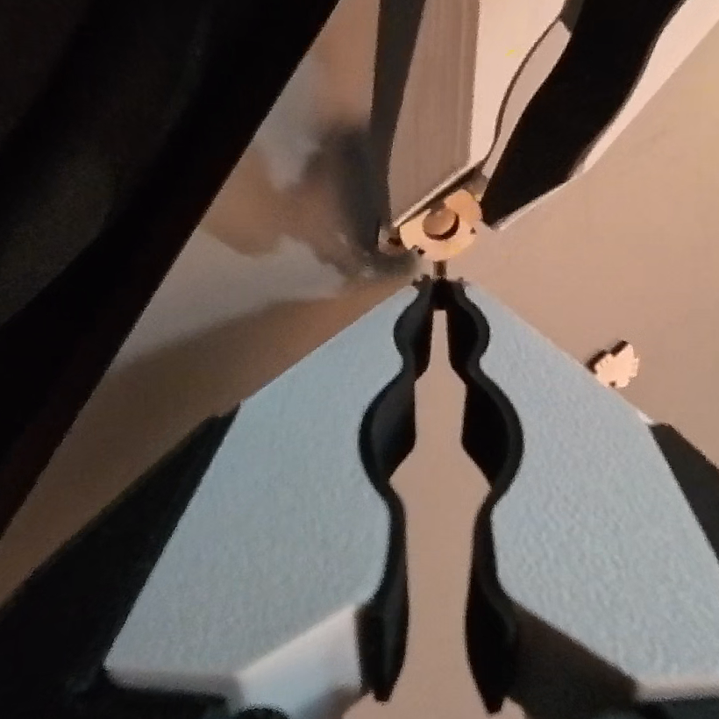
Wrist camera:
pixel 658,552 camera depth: 7 cm
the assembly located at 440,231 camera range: 15 cm
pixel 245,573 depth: 8 cm
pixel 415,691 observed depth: 23 cm
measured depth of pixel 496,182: 14 cm
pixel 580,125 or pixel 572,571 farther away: Pixel 580,125
